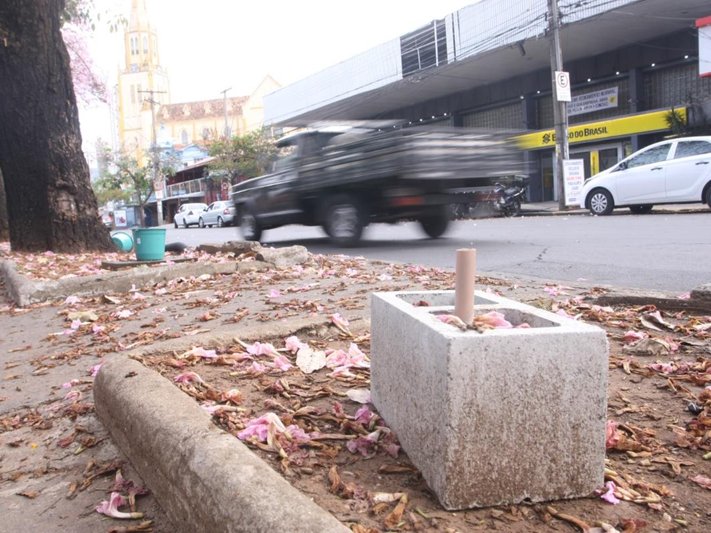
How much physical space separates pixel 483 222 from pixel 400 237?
5676 mm

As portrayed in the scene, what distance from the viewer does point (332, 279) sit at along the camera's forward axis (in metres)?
6.25

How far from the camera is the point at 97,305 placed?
5621 mm

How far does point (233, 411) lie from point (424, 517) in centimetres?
91

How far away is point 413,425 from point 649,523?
2.08 feet

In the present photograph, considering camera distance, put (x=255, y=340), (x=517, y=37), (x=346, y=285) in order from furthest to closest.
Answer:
(x=517, y=37)
(x=346, y=285)
(x=255, y=340)

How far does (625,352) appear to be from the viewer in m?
3.01

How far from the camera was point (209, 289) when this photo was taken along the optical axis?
6081mm

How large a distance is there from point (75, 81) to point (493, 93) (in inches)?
741

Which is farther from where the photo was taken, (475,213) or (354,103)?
(354,103)

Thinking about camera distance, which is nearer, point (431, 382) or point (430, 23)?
point (431, 382)

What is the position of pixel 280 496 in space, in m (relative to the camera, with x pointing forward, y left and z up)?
(1.42, 0.17, -0.52)

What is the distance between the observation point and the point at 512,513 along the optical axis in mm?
1602

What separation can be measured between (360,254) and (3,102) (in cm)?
598

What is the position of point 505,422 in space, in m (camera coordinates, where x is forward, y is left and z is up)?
(1.60, -0.38, -0.39)

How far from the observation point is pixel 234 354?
3.02 metres

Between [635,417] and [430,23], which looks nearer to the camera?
[635,417]

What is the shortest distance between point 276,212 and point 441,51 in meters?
17.7

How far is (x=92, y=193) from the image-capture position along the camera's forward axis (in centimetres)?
1032

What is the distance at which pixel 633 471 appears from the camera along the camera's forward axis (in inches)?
72.2

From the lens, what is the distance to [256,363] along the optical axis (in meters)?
2.85

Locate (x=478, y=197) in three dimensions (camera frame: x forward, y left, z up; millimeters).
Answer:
(9868, -1913, 1082)

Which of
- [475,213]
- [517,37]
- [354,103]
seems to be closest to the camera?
[475,213]
